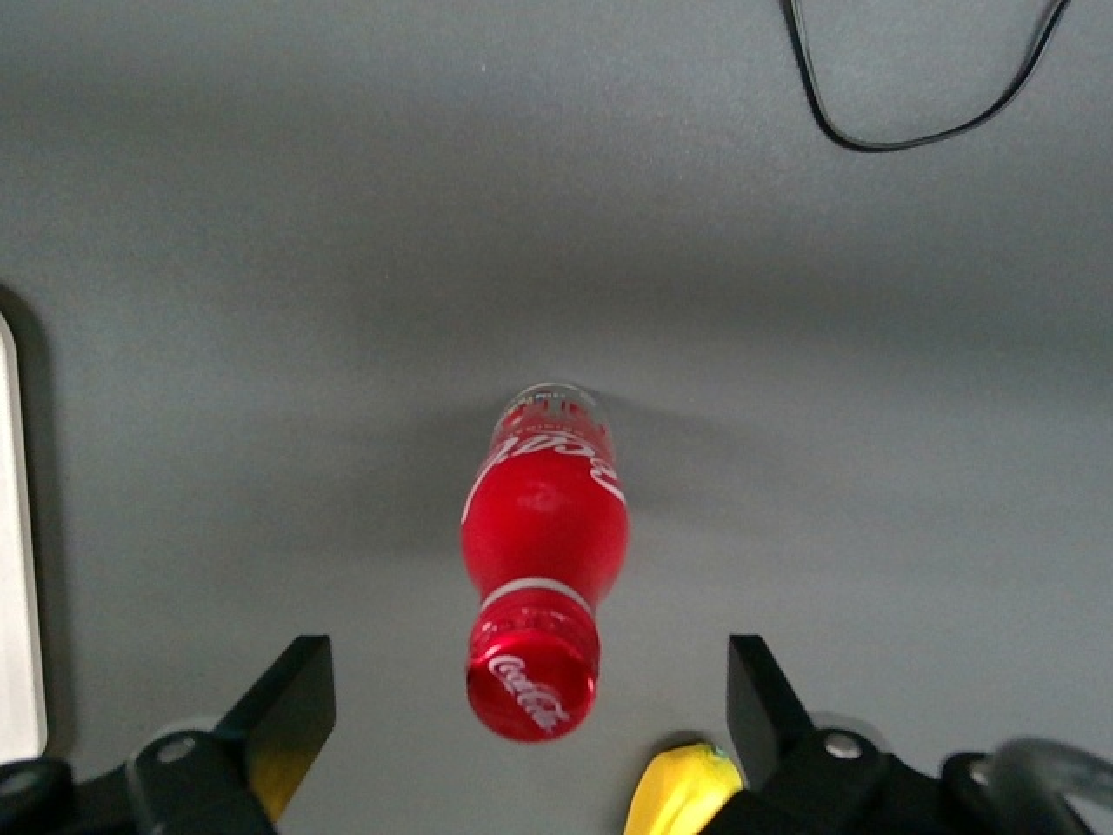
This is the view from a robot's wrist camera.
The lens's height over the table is 297 millimetres.
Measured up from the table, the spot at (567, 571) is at 147 millimetres.
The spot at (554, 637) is 177 millimetres above the table.
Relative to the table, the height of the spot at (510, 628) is 175 millimetres.
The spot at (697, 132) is 0 millimetres above the table.
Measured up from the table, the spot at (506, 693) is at 180 millimetres.
